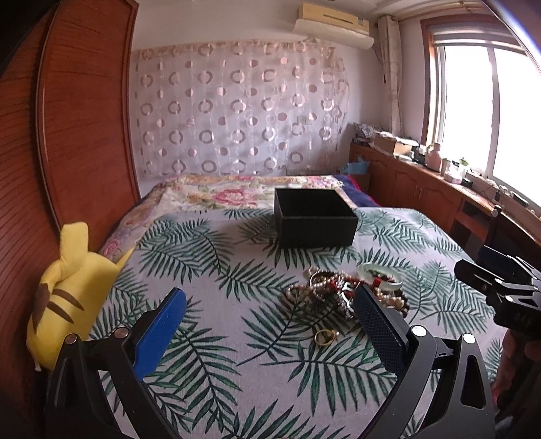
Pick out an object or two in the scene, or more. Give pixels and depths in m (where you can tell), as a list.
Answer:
- wooden wardrobe [78,111]
- bed [216,267]: 0.296 m

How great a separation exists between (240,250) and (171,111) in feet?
6.762

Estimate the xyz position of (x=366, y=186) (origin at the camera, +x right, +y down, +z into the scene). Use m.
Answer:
(0.969, -0.435, 1.917)

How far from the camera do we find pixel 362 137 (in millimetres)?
2004

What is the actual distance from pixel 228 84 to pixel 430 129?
2054 mm

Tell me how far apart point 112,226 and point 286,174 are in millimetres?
1828

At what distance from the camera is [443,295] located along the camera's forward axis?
0.232m

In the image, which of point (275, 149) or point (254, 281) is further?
point (275, 149)

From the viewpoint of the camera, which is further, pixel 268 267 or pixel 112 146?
pixel 112 146

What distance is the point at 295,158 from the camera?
7.149ft

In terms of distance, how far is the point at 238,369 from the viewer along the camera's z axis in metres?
0.168

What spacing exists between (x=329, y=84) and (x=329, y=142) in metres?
0.685

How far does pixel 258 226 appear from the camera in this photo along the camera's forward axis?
0.396m

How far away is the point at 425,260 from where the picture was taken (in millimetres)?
308

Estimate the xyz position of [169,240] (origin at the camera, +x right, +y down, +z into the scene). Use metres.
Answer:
(-0.182, 0.020, 0.348)

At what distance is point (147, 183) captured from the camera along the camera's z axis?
2.007 meters

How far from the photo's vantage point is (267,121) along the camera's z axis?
6.345 feet

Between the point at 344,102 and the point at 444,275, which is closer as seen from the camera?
the point at 444,275
